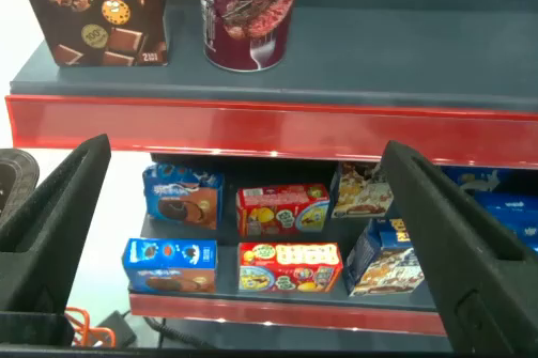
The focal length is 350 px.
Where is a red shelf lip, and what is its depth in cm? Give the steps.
Pixel: (464, 137)
Edges: (282, 156), (284, 103)
Size in pixels = sqrt((284 - 282)^2 + (156 - 103)^2) = 53 px
True size: about 4.0 cm
Depth = focal length * true size / size in pixels = 350 * 4.0 / 53 = 26.4 cm
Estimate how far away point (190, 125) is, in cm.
25.9
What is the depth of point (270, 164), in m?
0.656
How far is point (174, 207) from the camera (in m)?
0.641
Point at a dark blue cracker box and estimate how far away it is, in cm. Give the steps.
Pixel: (169, 265)
Edges: (123, 265), (216, 265)
Size in pixels = 216 - 123 = 93 px
True size: about 13.6 cm
Depth = focal length * true size / size in pixels = 350 * 13.6 / 93 = 51.2 cm
